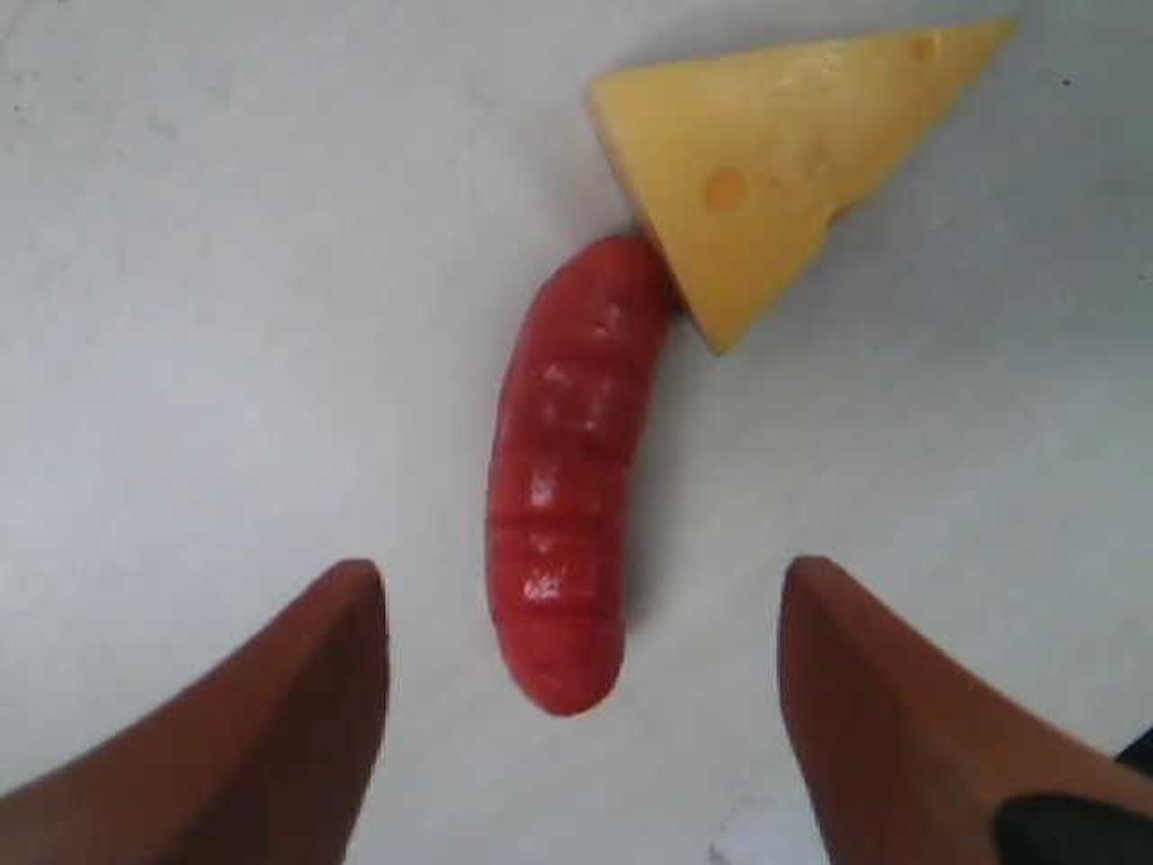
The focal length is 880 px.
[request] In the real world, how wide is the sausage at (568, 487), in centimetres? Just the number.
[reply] 2.6
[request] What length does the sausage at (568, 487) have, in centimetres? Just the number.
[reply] 9.2
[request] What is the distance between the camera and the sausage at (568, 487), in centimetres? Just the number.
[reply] 16.1
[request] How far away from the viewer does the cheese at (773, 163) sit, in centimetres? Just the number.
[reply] 14.7
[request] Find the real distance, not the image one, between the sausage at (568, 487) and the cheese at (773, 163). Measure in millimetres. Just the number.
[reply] 66
